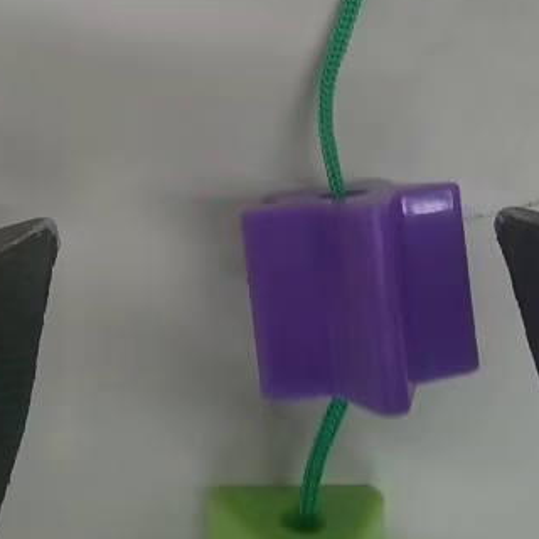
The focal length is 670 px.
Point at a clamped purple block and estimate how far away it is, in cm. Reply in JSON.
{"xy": [359, 282], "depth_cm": 9.2}
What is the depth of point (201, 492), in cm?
11.6
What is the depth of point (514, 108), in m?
0.12
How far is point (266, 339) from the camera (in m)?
0.10
